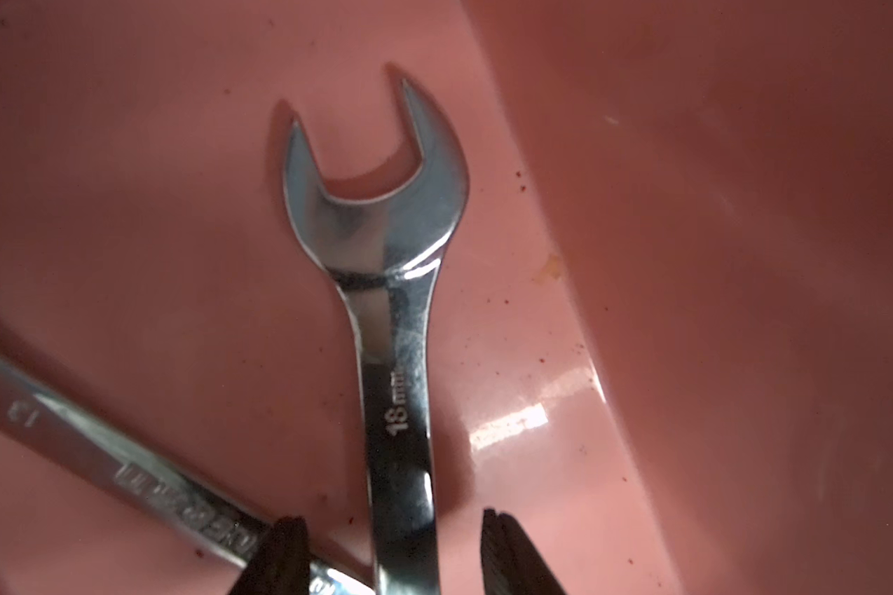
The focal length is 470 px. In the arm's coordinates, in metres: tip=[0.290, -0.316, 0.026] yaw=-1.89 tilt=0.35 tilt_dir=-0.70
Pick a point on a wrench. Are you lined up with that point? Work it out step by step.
Wrench: pixel (375, 242)
Going straight down, the gripper lands at: (396, 520)
Gap right in the picture ≈ -0.004 m
Gap up in the picture ≈ 0.056 m
Picture right, in the arm's axes = (cos(yaw), sin(yaw)) = (cos(-1.89), sin(-1.89)) = (-0.314, -0.949)
Picture up, in the arm's axes = (-sin(yaw), cos(yaw)) = (0.949, -0.314)
Move = gap right × picture right + gap up × picture up = -0.004 × (-0.314, -0.949) + 0.056 × (0.949, -0.314) = (0.054, -0.014) m
Target = tip + move = (0.290, -0.316) + (0.054, -0.014) = (0.344, -0.330) m
Length of the move = √(0.054² + (-0.014)²) = 0.056 m
Lined up (within 0.02 m)? 0.056 ≥ 0.02, so no
